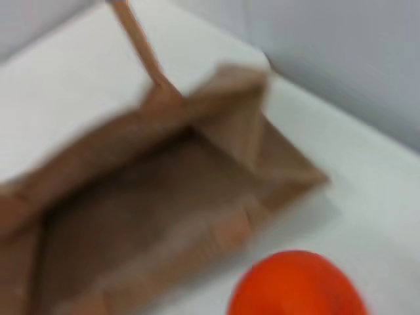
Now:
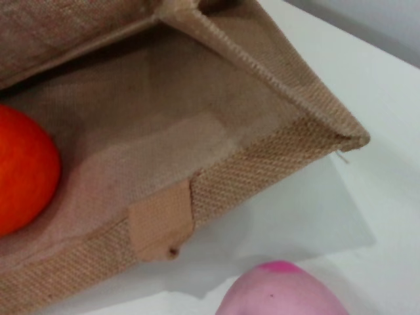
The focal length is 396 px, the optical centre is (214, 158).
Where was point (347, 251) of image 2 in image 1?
[381, 290]
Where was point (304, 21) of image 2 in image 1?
[344, 121]
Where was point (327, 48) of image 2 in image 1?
[362, 143]
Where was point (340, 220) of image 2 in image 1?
[376, 270]
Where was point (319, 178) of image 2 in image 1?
[361, 241]
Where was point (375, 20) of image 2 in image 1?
[398, 117]
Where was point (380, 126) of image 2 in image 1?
[402, 203]
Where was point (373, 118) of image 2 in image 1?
[397, 197]
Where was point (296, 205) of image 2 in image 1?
[346, 259]
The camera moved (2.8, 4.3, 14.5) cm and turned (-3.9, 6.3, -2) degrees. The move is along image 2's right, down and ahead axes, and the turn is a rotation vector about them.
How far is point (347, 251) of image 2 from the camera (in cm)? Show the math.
In image 1: (381, 290)
Lens distortion: small
Without the rotation = (381, 290) rotated by (3.9, -6.3, 2) degrees = (325, 261)
Disparity in x = 325 - 347 = -22 px
Pixels from centre = 325 - 214 = 111 px
Depth = (focal length · move right - pixels from centre · move ahead) / disparity = (396 · 2.8 - 111 · 14.5) / (-22) = (1108.8 - 1609.5) / (-22) = -500.7 / (-22) = 22.8 cm
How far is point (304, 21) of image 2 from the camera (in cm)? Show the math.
In image 1: (344, 121)
Lens distortion: small
Without the rotation = (344, 121) rotated by (3.9, -6.3, 2) degrees = (300, 99)
Disparity in y = 99 - 21 = 78 px
Pixels from centre = 99 - 158 = -59 px
Depth = (focal length · move down - pixels from centre · move ahead) / disparity = (396 · 4.3 - (-59) · 14.5) / 78 = (1702.8 - (-855.5)) / 78 = 2558.3 / 78 = 32.8 cm
